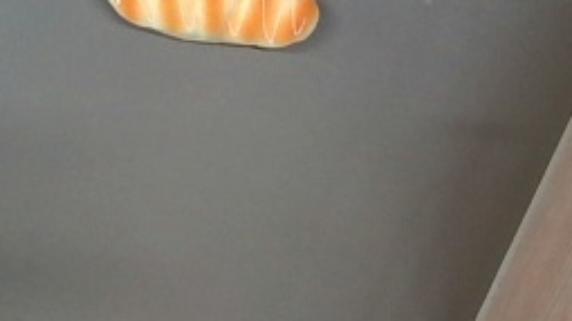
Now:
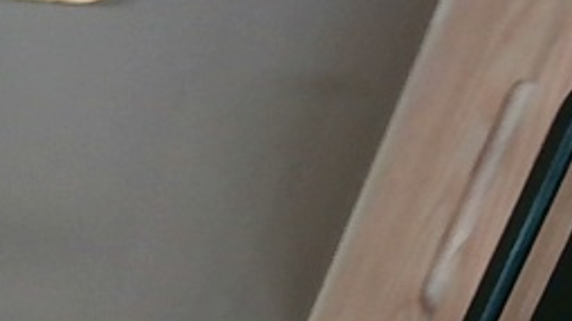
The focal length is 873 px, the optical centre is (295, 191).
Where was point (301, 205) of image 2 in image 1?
[459, 242]
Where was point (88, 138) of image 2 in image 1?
[269, 169]
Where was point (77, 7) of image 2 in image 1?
[268, 52]
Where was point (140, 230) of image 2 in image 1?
[309, 255]
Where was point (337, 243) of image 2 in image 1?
[491, 280]
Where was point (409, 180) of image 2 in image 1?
[565, 218]
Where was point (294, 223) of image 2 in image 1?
[451, 258]
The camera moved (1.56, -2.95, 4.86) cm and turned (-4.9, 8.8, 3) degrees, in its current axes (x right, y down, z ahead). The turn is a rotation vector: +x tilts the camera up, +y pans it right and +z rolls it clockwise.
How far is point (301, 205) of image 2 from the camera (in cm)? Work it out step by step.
Match in image 1: (459, 242)
Lens distortion: small
Corrected for the turn = (459, 242) rotated by (4.9, -8.8, -3) degrees = (323, 162)
Shift in y = 162 - 205 = -43 px
Pixels from centre = 162 - 191 = -29 px
Depth = (focal length * move down - pixels from centre * move ahead) / shift = (873 * (-2.95) - (-29) * 4.86) / (-43) = (-2575.35 - (-140.94)) / (-43) = -2434.41 / (-43) = 56.6 cm
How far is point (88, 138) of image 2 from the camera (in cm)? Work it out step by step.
Match in image 1: (269, 169)
Lens distortion: small
Corrected for the turn = (269, 169) rotated by (4.9, -8.8, -3) degrees = (129, 98)
Shift in x = 129 - 88 = 41 px
Pixels from centre = 129 - 295 = -166 px
Depth = (focal length * move right - pixels from centre * move ahead) / shift = (873 * 1.56 - (-166) * 4.86) / 41 = (1361.88 - (-806.76)) / 41 = 2168.64 / 41 = 52.9 cm
